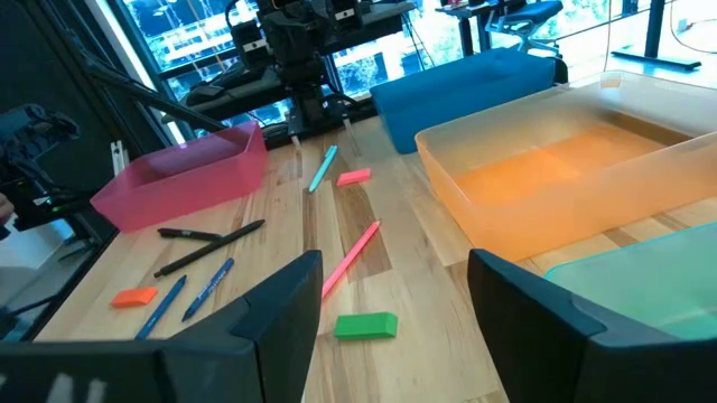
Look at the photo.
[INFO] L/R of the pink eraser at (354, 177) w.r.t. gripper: left
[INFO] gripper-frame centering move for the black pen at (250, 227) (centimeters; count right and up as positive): (-16, -14)
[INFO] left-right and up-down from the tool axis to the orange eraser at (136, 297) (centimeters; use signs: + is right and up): (-27, -19)
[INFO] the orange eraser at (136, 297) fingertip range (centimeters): 41
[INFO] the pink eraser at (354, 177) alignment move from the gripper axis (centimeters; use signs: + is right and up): (-3, -9)
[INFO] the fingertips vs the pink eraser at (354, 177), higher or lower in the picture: lower
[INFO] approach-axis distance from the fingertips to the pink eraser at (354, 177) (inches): 16
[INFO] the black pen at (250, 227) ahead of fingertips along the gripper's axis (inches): 13
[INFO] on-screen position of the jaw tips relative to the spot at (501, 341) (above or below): above
